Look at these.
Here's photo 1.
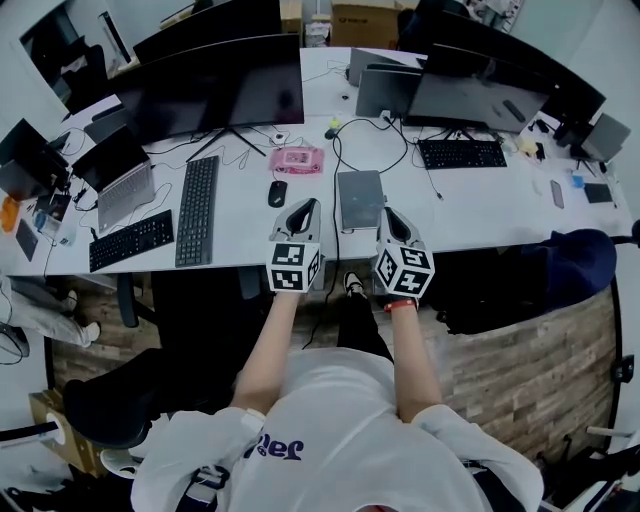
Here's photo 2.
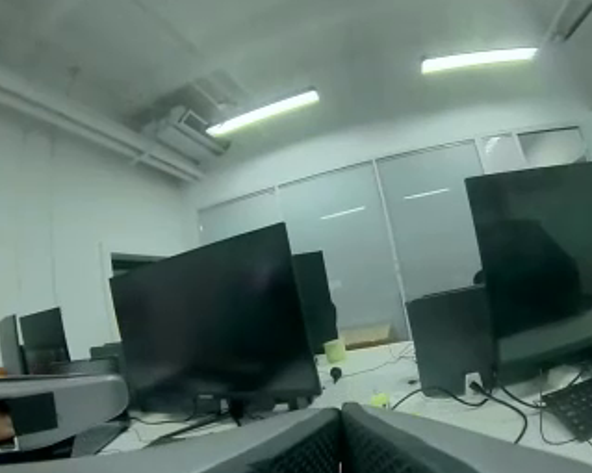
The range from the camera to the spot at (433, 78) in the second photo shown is 3.14 m.
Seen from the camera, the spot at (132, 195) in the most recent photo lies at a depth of 3.27 m.
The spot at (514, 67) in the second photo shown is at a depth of 2.82 m.
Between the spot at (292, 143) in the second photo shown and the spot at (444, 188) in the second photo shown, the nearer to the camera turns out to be the spot at (444, 188) in the second photo shown.
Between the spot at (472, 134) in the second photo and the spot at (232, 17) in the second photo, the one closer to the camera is the spot at (232, 17) in the second photo.
